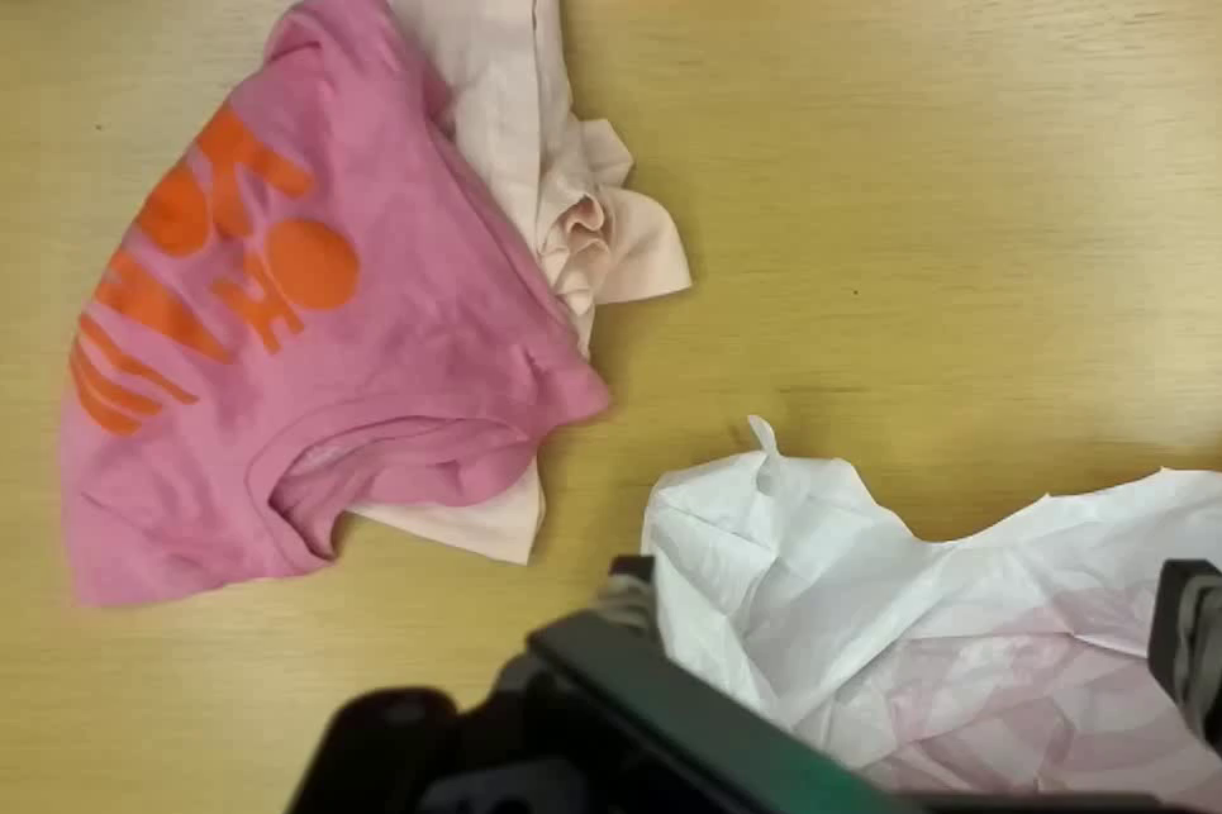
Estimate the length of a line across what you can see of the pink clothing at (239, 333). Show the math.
Physical span ~ 20.5 cm
Endpoints: (60, 430), (489, 200)
Apparent span = sqrt((489 - 60)**2 + (430 - 200)**2) = 487 px
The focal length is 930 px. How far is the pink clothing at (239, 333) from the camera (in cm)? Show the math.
Distance = focal length * physical span / apparent span = 930 * 20.5 / 487 = 39.1 cm
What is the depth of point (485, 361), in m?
0.39
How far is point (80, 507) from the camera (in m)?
0.40
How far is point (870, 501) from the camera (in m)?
0.42
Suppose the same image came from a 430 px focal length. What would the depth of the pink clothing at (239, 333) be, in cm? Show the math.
Distance = focal length * physical span / apparent span = 430 * 20.5 / 487 = 18.1 cm
